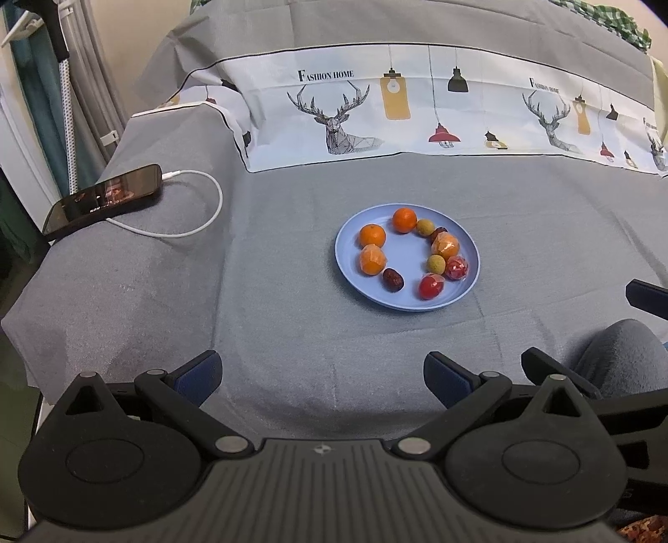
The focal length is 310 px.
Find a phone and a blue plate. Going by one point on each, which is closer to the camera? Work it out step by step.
Phone: at (135, 189), depth ≈ 29.0 cm
Blue plate: at (407, 251), depth ≈ 42.3 cm
Comparison: 29.0 < 42.3
Answer: phone
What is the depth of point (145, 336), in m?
0.234
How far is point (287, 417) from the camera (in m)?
0.304
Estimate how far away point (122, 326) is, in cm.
21.8
